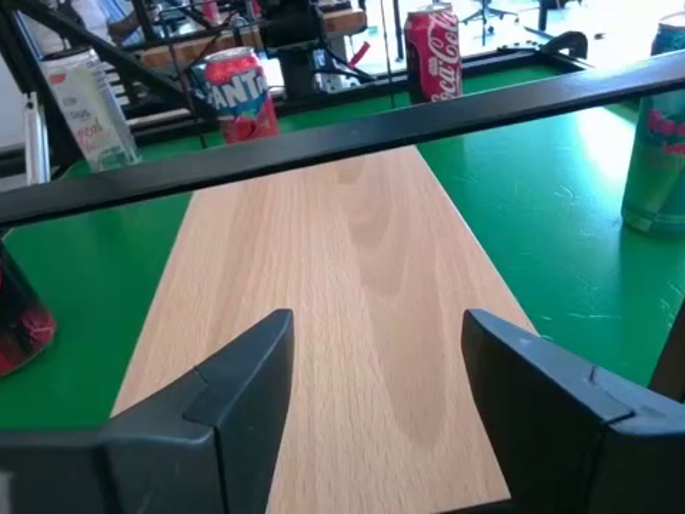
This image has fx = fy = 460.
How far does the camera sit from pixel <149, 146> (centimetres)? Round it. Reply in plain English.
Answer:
68 centimetres, roughly.
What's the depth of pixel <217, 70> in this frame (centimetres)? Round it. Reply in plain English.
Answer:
Around 50 centimetres.
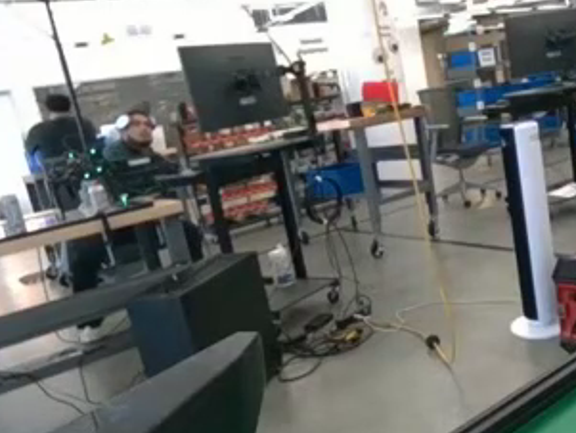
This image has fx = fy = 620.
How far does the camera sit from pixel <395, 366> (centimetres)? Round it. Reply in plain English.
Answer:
232 centimetres, roughly.
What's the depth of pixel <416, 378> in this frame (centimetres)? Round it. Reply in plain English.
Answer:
Around 218 centimetres.
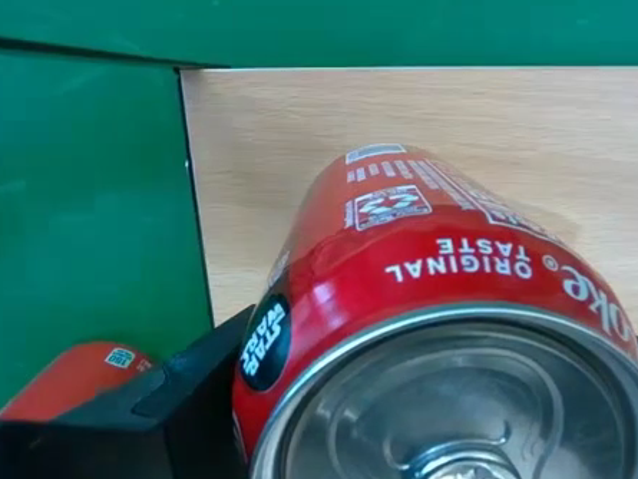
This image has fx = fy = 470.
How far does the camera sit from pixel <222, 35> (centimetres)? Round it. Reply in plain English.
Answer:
20 centimetres, roughly.
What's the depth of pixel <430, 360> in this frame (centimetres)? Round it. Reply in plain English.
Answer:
Around 6 centimetres.
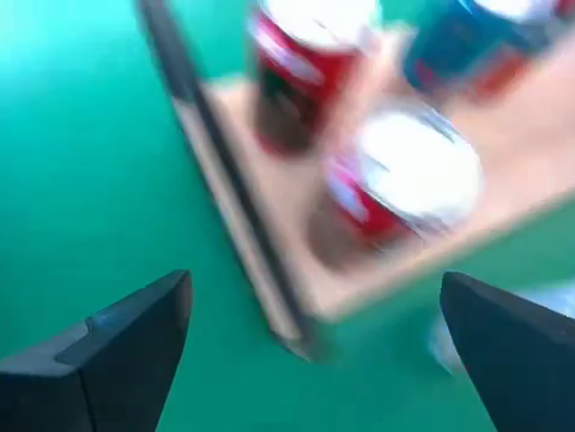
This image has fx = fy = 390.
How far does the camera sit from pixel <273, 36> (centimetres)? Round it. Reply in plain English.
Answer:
19 centimetres, roughly.
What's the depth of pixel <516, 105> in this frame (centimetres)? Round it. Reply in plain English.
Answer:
Around 34 centimetres.
